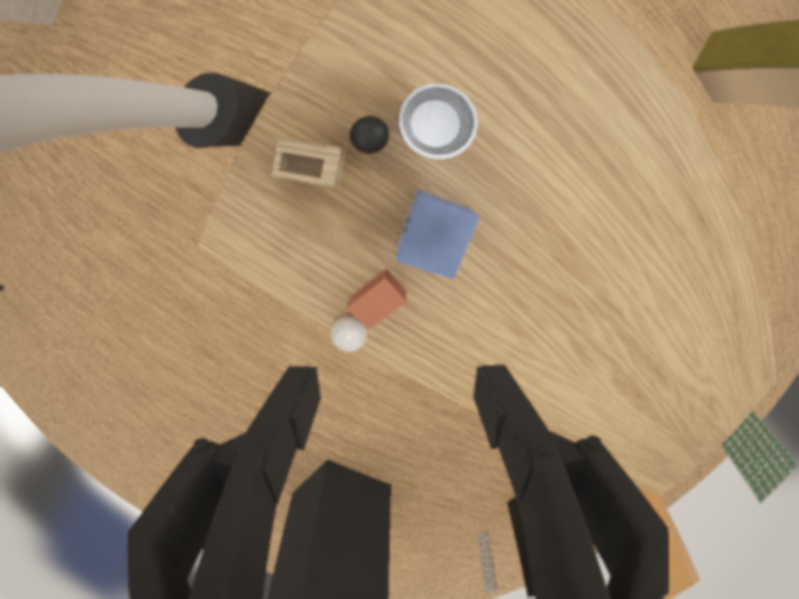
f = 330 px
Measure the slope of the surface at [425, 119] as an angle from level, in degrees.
0 deg
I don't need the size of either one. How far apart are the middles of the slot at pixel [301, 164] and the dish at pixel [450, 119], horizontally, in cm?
13.8 cm
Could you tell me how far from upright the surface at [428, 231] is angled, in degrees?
90 deg
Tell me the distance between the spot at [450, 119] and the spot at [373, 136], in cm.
8.7 cm
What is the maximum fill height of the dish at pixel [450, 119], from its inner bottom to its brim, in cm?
2.9 cm
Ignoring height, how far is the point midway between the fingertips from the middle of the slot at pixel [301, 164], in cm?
12.1 cm
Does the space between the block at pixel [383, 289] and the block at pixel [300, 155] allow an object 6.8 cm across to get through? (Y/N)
Y
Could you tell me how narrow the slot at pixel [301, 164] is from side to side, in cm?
2.0 cm
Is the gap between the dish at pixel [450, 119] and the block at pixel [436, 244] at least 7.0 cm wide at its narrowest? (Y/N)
N
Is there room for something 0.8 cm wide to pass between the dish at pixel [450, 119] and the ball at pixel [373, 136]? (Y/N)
Y
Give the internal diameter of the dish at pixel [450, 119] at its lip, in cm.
6.9 cm
